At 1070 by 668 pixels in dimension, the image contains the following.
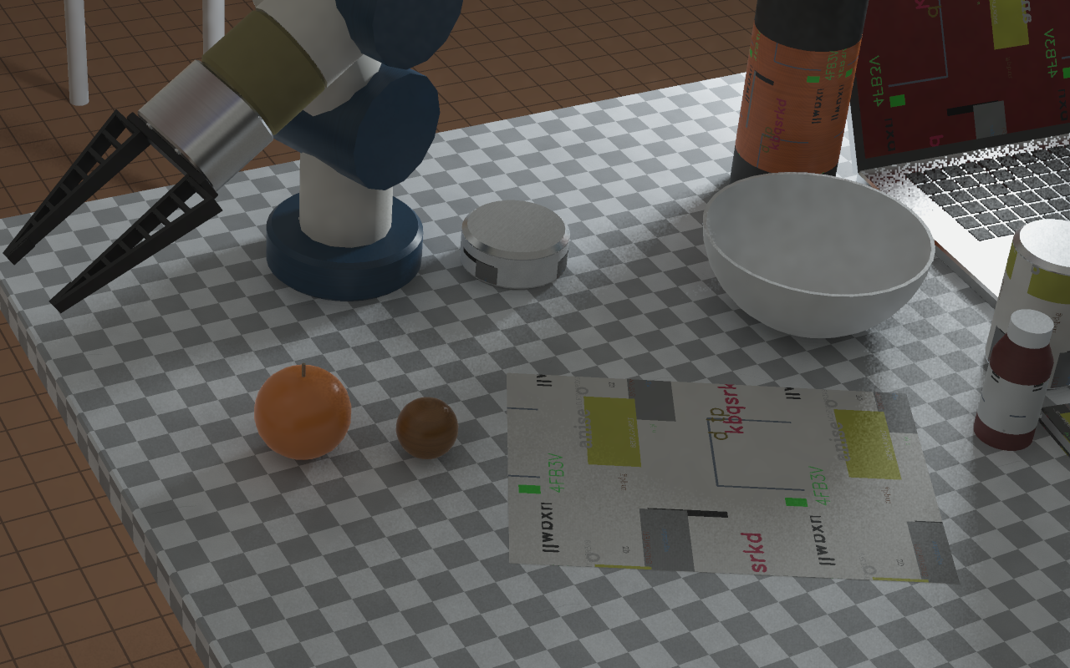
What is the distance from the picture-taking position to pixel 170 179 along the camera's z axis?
2.909 metres

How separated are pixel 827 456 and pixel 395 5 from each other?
0.437 m

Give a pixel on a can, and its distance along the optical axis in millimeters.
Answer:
(514,245), 1585 millimeters

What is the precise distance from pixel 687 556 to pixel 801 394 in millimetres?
212

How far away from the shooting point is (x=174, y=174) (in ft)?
9.582

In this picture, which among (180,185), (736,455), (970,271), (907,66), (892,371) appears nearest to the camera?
(180,185)

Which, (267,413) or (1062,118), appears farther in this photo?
(1062,118)

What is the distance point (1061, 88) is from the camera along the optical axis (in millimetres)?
1848

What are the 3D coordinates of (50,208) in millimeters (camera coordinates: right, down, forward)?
(-323, -84, 1372)

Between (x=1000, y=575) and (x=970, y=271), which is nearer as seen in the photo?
(x=1000, y=575)

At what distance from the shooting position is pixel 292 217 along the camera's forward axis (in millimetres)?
1593

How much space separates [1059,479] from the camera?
1.454m

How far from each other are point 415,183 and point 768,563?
52.3cm

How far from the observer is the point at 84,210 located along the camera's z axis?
1.642 m

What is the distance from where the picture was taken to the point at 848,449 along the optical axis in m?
1.463

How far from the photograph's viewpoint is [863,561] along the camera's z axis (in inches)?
53.67

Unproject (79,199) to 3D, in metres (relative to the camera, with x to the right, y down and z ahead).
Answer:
(-0.305, -0.090, 1.379)

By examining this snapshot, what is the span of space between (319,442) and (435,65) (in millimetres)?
1944
